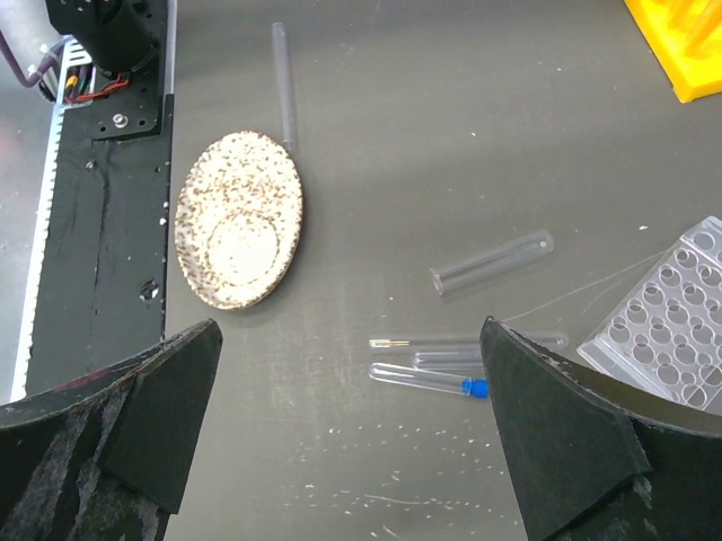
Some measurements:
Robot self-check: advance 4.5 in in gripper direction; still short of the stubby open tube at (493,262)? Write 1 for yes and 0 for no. 1
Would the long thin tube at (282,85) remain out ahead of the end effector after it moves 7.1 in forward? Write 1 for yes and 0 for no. 1
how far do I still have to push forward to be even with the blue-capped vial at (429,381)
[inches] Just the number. 2.8
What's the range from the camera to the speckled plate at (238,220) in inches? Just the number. 15.2
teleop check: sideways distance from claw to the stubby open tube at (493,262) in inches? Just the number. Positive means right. 4.4
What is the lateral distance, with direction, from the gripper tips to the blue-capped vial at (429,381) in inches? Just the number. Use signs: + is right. 2.2
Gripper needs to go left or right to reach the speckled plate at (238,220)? left
